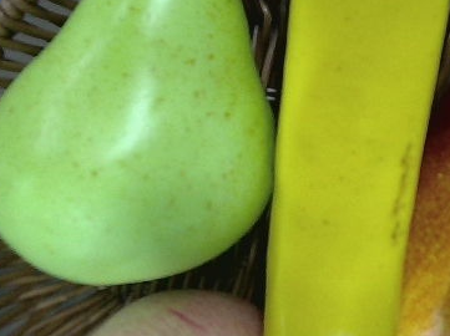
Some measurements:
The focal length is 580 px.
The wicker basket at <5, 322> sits 19.5 centimetres from the camera.
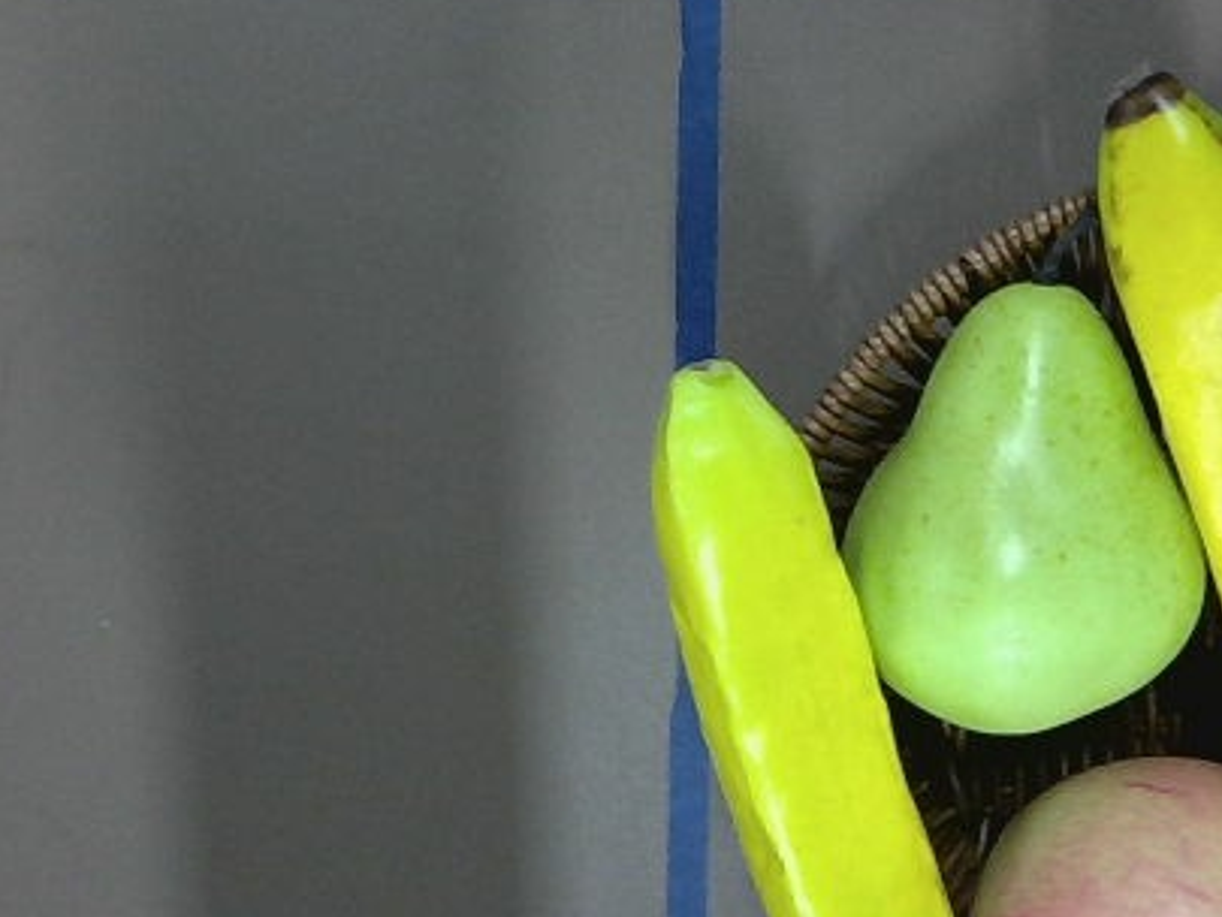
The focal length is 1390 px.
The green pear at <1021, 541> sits 27.2 centimetres from the camera.
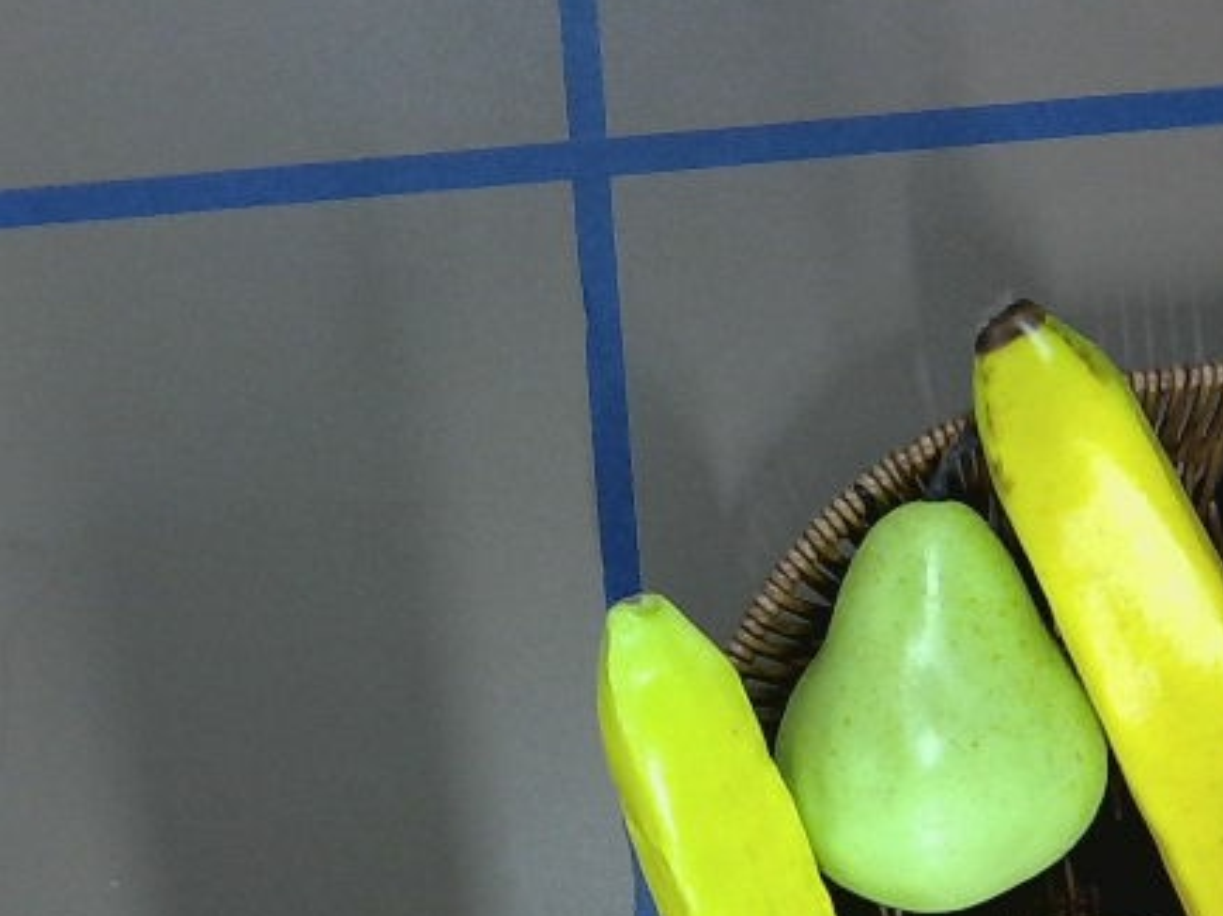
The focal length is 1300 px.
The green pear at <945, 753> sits 27.8 centimetres from the camera.
